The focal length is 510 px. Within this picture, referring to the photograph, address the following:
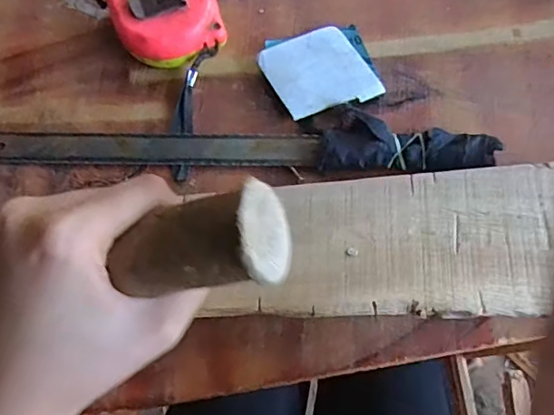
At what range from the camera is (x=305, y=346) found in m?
0.273

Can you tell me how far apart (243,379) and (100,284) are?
11.5 cm

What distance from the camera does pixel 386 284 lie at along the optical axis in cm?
26.1

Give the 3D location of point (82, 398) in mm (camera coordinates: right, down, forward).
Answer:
(-74, 72, 195)

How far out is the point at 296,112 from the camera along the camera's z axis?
0.313 meters

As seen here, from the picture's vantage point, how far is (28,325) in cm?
18.0

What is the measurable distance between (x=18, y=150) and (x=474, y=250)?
0.275 meters

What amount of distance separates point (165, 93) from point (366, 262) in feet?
0.558

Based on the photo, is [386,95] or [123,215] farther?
[386,95]

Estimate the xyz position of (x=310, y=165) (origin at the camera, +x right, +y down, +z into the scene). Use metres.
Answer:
(0.020, -0.025, 0.302)

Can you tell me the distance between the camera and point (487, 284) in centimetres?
25.9

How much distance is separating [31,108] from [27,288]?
0.619 feet

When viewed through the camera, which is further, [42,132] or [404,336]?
[42,132]

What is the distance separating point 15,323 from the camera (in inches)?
7.11

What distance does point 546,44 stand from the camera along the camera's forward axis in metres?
0.334

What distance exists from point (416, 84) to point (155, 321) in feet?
0.741

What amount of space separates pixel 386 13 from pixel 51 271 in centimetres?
27.7

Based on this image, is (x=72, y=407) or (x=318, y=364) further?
(x=318, y=364)

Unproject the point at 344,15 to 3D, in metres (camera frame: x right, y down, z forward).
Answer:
(0.046, -0.131, 0.345)

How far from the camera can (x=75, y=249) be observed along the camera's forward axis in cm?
17.4

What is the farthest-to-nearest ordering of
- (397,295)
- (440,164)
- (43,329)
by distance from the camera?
(440,164), (397,295), (43,329)

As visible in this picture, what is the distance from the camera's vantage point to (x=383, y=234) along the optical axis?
0.888ft

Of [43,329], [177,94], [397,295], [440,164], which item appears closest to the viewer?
[43,329]
